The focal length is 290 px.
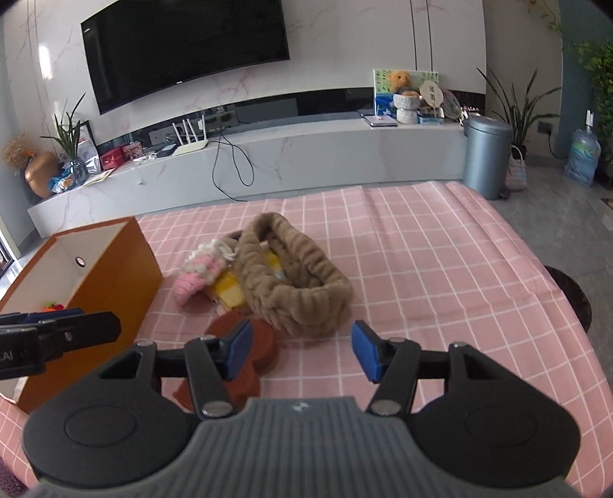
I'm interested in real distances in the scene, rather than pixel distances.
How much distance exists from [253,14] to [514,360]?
5.355 feet

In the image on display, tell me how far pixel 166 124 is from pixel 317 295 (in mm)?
1739

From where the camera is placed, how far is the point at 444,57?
1211mm

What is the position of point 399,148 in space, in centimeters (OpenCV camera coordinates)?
(50.3, -57.6, 135.7)

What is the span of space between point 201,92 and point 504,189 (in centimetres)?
179.4

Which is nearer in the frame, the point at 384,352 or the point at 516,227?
the point at 384,352

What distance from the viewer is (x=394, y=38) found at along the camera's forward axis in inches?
46.41

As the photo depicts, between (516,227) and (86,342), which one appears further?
(516,227)

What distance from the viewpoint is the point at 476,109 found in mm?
1361

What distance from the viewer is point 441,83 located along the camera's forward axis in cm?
132.1

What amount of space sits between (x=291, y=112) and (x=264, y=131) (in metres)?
0.200

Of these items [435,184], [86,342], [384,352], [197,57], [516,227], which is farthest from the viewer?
[197,57]

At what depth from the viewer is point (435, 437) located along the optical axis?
0.046 meters

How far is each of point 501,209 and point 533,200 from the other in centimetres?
32.9

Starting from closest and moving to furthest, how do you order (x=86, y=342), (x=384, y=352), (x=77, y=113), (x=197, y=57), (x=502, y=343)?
1. (x=384, y=352)
2. (x=86, y=342)
3. (x=502, y=343)
4. (x=197, y=57)
5. (x=77, y=113)

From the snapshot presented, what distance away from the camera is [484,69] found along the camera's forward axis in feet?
3.971

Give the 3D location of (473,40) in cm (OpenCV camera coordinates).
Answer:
(102.1, -130.6, 110.0)

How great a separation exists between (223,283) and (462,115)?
1.650m

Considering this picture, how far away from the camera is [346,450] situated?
0.150 ft

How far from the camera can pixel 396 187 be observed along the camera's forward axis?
22.12 inches

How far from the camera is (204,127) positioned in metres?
1.466

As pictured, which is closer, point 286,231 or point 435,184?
point 286,231

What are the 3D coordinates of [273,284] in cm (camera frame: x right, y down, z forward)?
(-2.9, 2.6, 28.6)
